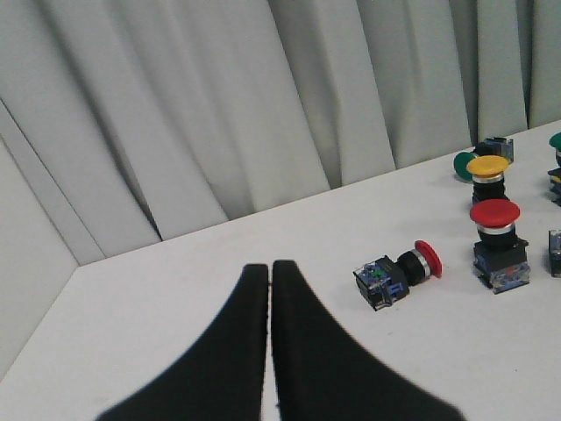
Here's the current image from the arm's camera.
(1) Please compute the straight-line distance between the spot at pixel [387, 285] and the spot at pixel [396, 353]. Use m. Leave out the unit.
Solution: 0.061
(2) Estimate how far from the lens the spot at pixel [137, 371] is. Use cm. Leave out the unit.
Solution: 45.8
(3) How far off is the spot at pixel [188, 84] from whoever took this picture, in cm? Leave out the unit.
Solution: 58.8
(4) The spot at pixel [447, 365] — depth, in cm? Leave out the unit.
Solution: 34.0
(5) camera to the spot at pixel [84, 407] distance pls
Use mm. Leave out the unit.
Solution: 435
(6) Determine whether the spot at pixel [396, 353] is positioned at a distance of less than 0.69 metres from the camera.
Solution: Yes
